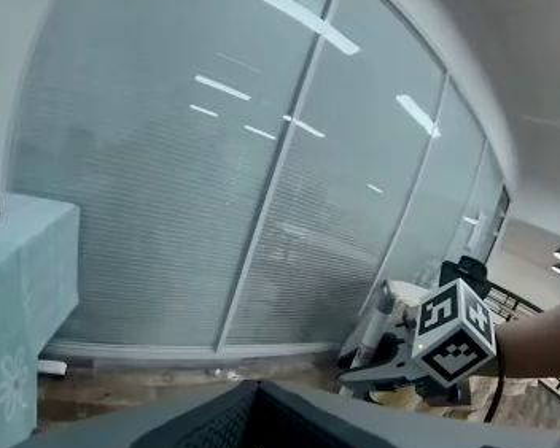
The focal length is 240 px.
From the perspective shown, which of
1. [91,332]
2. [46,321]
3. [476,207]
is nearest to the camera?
[46,321]

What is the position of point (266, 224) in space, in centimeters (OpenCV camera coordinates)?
(-6.6, 0.3, 120.5)

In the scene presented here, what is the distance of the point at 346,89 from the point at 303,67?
27.4 cm

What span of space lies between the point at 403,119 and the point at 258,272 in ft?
4.32

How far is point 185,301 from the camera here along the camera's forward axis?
1092mm

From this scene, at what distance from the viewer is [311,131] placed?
46.57 inches

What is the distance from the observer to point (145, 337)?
1030mm

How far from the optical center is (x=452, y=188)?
1.98 meters

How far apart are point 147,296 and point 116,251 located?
26.1 centimetres

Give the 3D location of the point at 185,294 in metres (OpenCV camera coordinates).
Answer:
(-0.462, 0.340, 1.084)

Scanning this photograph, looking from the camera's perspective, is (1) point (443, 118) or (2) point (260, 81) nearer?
(2) point (260, 81)

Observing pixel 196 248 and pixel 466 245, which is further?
pixel 466 245

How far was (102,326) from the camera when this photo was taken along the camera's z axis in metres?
0.91

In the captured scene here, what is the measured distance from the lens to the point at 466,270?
1.82 meters

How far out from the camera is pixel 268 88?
1.02 meters

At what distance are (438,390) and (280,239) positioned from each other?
42.59 inches

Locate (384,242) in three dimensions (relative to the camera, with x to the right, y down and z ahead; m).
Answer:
(0.756, 0.118, 1.702)

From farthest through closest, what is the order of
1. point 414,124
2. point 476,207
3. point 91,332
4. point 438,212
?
point 476,207 > point 438,212 > point 414,124 > point 91,332

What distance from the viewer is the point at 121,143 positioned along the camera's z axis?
79.6 cm

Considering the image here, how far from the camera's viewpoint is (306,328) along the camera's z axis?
1.60 meters

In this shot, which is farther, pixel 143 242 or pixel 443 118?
pixel 443 118

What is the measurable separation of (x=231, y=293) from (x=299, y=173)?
70.7cm

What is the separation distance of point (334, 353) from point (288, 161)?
4.977 feet
